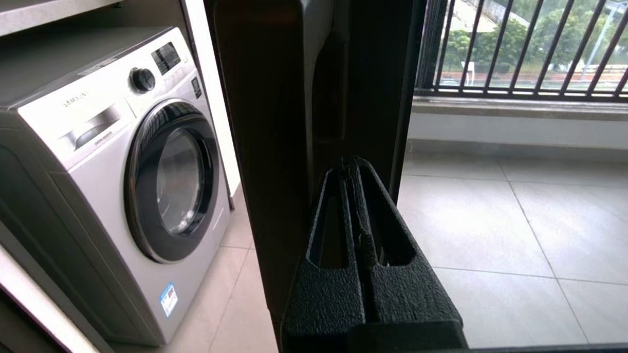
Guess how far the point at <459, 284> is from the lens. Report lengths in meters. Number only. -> 1.217
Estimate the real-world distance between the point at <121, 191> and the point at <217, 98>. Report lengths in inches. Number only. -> 24.6
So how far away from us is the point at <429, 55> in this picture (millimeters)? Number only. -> 1638
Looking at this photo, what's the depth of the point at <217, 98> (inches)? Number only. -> 50.0
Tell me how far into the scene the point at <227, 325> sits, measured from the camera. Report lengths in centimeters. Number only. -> 109.4
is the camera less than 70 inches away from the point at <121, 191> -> yes
